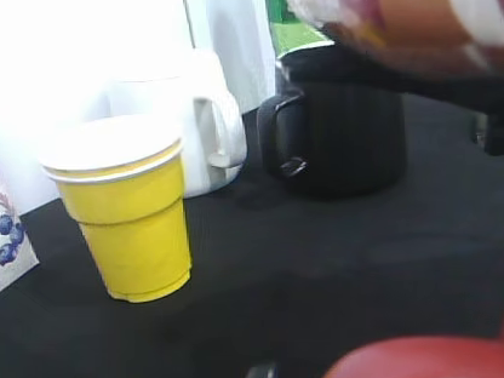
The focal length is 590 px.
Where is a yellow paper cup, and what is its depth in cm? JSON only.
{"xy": [130, 208], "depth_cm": 28.9}
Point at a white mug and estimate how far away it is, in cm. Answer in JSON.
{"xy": [190, 114], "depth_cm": 40.8}
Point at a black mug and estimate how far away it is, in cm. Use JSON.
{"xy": [344, 138], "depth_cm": 38.2}
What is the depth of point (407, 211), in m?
0.371
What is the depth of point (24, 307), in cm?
32.8
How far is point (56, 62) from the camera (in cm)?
43.9
